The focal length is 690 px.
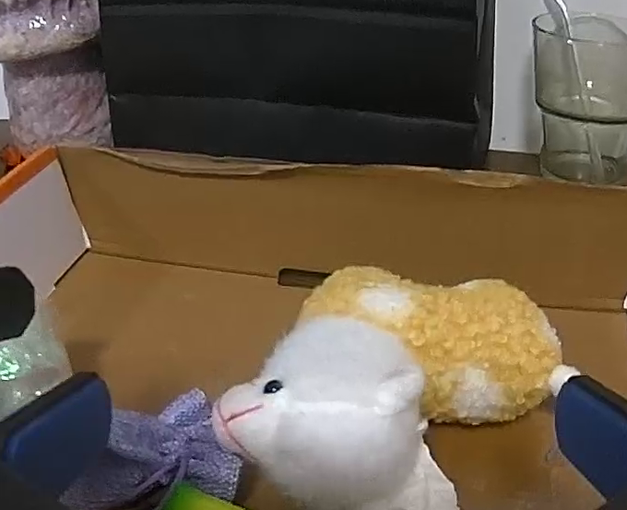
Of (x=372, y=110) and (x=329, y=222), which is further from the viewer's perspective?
(x=372, y=110)

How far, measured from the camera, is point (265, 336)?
337mm

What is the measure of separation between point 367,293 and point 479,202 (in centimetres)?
9.1

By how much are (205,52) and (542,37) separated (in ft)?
0.705

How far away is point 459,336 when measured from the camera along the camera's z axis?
0.808 ft

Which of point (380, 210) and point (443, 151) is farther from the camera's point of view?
point (443, 151)

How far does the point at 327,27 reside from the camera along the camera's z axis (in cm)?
38.7

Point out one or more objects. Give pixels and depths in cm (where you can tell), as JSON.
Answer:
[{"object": "yellow-and-white plush toy", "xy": [381, 384], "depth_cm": 20.2}, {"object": "glittery plastic bag", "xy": [3, 361], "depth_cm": 24.6}, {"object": "purple cloth", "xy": [169, 439], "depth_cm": 23.9}, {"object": "glass", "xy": [593, 93]}]

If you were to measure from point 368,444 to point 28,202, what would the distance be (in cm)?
24.7

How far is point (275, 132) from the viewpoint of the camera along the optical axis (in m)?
0.436

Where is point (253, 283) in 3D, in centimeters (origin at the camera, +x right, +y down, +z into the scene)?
(-3.3, 1.6, 37.2)

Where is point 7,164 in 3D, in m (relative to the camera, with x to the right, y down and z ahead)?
(-0.253, -0.072, 0.524)

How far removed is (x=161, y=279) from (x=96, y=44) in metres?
0.224

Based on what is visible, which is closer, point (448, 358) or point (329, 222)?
point (448, 358)

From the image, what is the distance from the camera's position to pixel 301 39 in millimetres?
398

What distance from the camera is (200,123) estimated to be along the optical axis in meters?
0.451

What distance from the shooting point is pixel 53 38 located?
17.87 inches

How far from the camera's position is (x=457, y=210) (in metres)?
0.321
